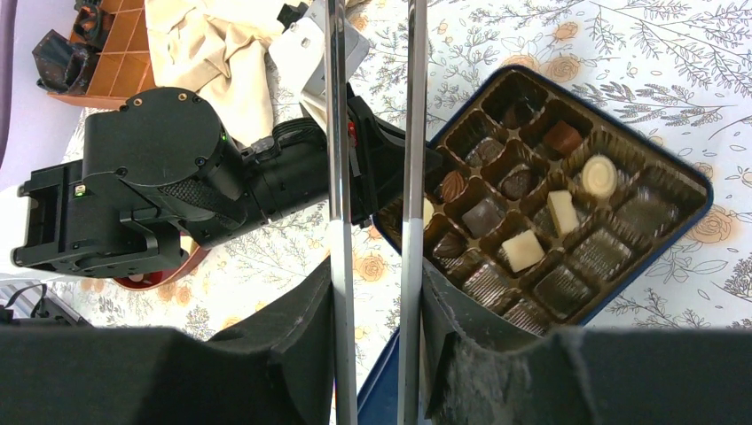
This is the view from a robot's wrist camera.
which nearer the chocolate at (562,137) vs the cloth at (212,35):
chocolate
